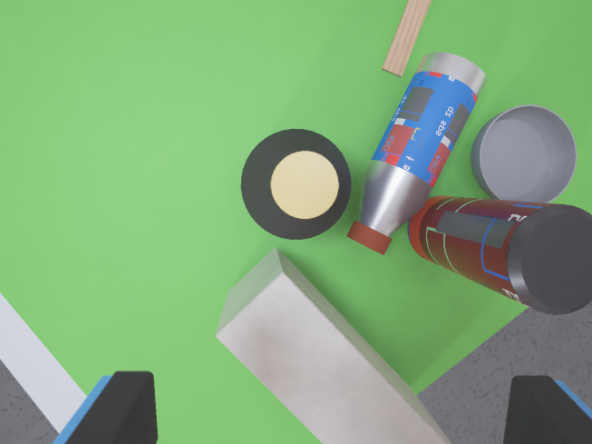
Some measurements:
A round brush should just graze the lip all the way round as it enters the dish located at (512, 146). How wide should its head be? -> 0.07 meters
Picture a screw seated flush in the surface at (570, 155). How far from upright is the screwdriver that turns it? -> 86°
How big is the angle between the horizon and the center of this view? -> 82°
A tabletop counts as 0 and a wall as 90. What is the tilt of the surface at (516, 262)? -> 44°
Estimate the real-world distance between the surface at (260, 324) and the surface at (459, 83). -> 0.20 meters
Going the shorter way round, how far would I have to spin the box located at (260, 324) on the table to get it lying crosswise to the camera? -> 47°
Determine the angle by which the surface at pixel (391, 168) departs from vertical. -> 54°
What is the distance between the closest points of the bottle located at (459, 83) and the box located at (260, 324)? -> 0.04 meters
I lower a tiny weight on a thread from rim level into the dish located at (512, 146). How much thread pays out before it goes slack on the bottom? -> 0.02 meters
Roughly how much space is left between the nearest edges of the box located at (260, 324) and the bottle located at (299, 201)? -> 0.02 meters
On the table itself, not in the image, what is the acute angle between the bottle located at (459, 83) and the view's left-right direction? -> 63°
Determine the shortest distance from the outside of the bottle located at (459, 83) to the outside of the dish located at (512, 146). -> 0.02 meters
